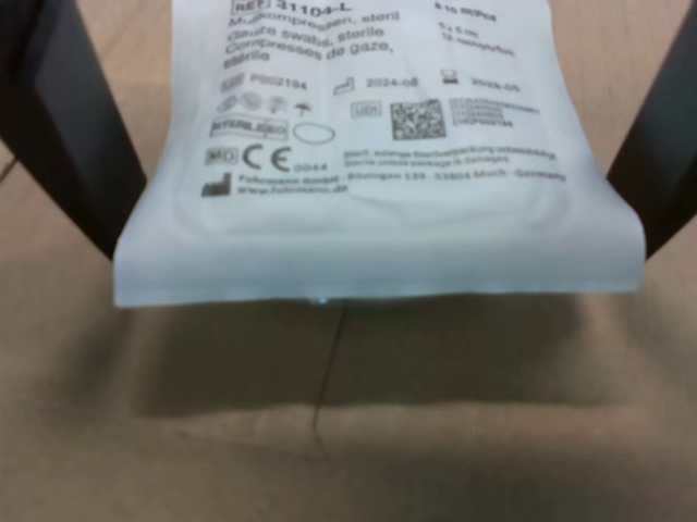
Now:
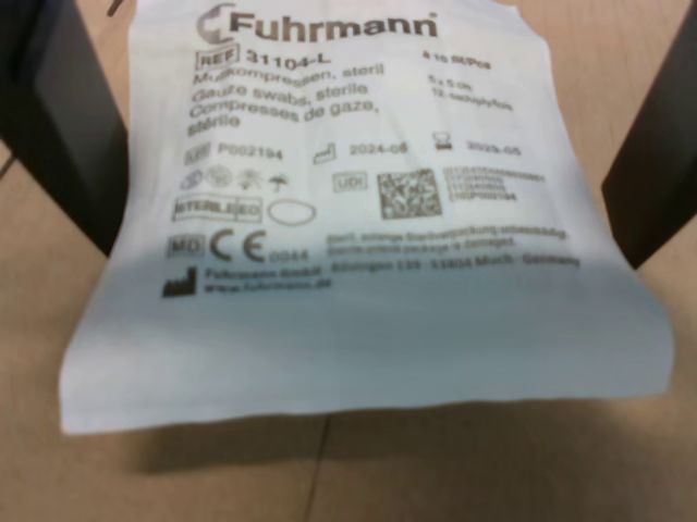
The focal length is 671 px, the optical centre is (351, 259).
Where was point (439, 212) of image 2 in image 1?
[443, 135]
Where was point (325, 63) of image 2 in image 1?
[346, 11]
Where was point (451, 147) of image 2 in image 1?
[457, 82]
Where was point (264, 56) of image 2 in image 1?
[292, 4]
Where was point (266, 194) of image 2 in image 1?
[291, 117]
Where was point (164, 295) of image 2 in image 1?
[203, 195]
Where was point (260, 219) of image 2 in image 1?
[286, 137]
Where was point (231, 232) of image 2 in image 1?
[261, 146]
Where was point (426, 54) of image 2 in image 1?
[437, 5]
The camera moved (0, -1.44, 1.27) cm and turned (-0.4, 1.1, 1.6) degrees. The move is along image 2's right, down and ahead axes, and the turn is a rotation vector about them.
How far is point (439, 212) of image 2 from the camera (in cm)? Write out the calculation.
Match in image 1: (443, 135)
Lens distortion: small
With the camera's turn undone = (443, 135) rotated by (0.4, -1.1, -1.6) degrees = (426, 128)
Disparity in y = 128 - 212 = -84 px
Pixels from centre = 128 - 259 = -131 px
Depth = (focal length * move down - pixels from centre * move ahead) / disparity = (671 * (-1.44) - (-131) * 1.27) / (-84) = (-966.24 - (-166.37)) / (-84) = -799.87 / (-84) = 9.5 cm
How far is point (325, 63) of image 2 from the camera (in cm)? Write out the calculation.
Match in image 1: (346, 11)
Lens distortion: small
With the camera's turn undone = (346, 11) rotated by (0.4, -1.1, -1.6) degrees = (326, 6)
Disparity in y = 6 - 63 = -57 px
Pixels from centre = 6 - 259 = -253 px
Depth = (focal length * move down - pixels from centre * move ahead) / disparity = (671 * (-1.44) - (-253) * 1.27) / (-57) = (-966.24 - (-321.31)) / (-57) = -644.93 / (-57) = 11.3 cm
